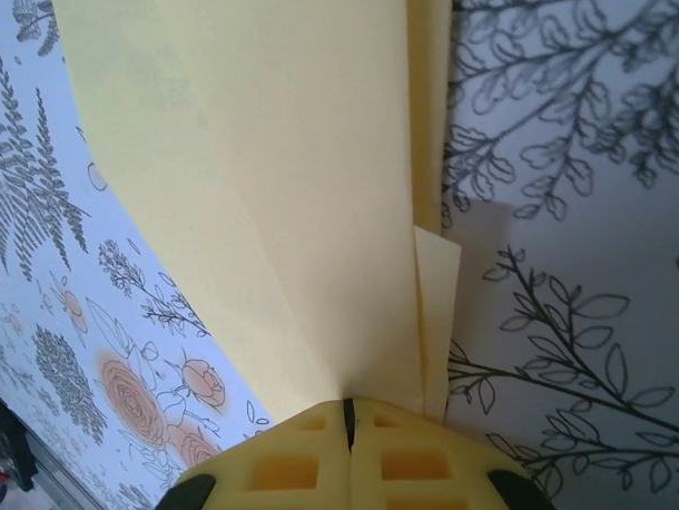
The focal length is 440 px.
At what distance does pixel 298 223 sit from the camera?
0.079 meters

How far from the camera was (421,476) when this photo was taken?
0.234 ft

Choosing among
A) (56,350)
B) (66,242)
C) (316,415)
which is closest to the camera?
(316,415)

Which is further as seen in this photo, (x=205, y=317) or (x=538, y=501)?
(x=205, y=317)

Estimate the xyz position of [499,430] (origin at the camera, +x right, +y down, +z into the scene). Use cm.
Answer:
(2.8, 3.0, 7.4)

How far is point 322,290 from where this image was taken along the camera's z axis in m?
0.082

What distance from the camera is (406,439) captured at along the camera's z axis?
0.237 ft

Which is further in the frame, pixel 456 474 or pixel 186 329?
pixel 186 329

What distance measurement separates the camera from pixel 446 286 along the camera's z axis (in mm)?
69

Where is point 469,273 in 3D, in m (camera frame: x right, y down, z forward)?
(0.020, 0.003, 0.067)

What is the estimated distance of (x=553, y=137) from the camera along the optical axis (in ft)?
0.178

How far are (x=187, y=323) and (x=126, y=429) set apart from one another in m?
0.092

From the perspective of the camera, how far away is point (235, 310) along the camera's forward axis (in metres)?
0.102

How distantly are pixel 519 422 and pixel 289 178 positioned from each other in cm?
5.7

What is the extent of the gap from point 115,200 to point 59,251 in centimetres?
5.2

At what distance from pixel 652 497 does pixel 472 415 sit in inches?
1.08

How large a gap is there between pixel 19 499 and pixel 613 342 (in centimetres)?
46.8

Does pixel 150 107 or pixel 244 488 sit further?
pixel 150 107

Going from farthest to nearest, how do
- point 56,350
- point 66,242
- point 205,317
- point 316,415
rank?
1. point 56,350
2. point 66,242
3. point 205,317
4. point 316,415

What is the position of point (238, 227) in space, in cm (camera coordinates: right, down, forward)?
(-2.1, -0.6, 9.0)

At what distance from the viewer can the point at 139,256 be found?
123mm

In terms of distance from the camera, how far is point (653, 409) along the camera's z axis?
0.059m

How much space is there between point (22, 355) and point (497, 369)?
0.253 m
